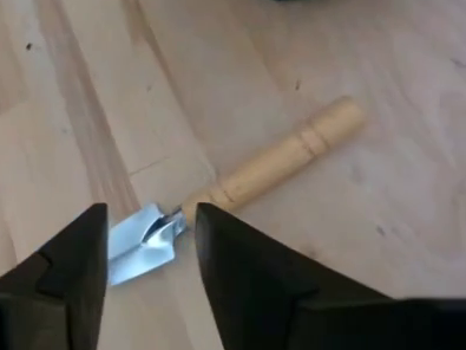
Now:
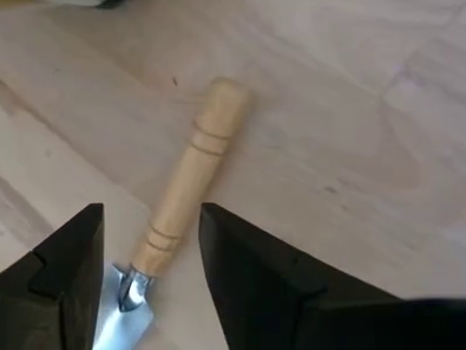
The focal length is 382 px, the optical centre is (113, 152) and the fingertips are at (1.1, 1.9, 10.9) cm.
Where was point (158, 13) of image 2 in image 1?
[314, 26]
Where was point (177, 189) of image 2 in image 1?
[264, 165]
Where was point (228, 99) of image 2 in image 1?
[351, 115]
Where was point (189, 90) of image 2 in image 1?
[306, 97]
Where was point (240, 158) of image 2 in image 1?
[319, 171]
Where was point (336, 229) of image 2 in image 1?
[367, 262]
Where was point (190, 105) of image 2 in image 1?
[300, 110]
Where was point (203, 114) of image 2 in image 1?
[321, 117]
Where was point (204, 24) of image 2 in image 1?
[348, 52]
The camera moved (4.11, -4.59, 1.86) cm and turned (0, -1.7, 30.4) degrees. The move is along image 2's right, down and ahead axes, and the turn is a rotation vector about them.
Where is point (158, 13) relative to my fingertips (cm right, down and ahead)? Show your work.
Same point in image 1: (314, 26)
Lens distortion: small
Without the rotation = (314, 26) rotated by (0, 1.7, -30.4) degrees = (235, -64)
Parallax in x = 235 − 158 = 77 px
Pixels from centre = 235 − 113 = 122 px
Depth = (focal length × move right − pixels from centre × move ahead) ÷ parallax = (382 × 4.11 − 122 × 1.86) ÷ 77 = (1570.02 − 226.92) ÷ 77 = 1343.1 ÷ 77 = 17.4 cm
Right of the camera = (x − centre x) × depth ÷ focal length = (158 − 113) × 17.4 ÷ 382 = 2.0 cm
Down from the camera = (y − centre y) × depth ÷ focal length = (13 − 152) × 17.4 ÷ 382 = -6.3 cm
Offset = (right, down, depth) − fingertips = (2.0, -6.3, 17.4) − (1.1, 1.9, 10.9) = (0.9, -8.2, 6.5) cm
Would the fingertips close on that exact spot? no
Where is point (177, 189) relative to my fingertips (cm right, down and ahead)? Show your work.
Same point in image 1: (264, 165)
Lens distortion: small
Without the rotation = (264, 165) rotated by (0, 1.7, -30.4) degrees = (262, 83)
Parallax in y = 83 − 189 = -106 px
Pixels from centre = 83 − 152 = -69 px
Depth = (focal length × move down − pixels from centre × move ahead) ÷ parallax = (382 × (-4.59) − (-69) × 1.86) ÷ (-106) = (-1753.38 − (-128.34)) ÷ (-106) = -1625.04 ÷ (-106) = 15.3 cm
Right of the camera = (x − centre x) × depth ÷ focal length = (177 − 113) × 15.3 ÷ 382 = 2.6 cm
Down from the camera = (y − centre y) × depth ÷ focal length = (189 − 152) × 15.3 ÷ 382 = 1.5 cm
Offset = (right, down, depth) − fingertips = (2.6, 1.5, 15.3) − (1.1, 1.9, 10.9) = (1.5, -0.4, 4.4) cm
Would the fingertips close on that exact spot? no
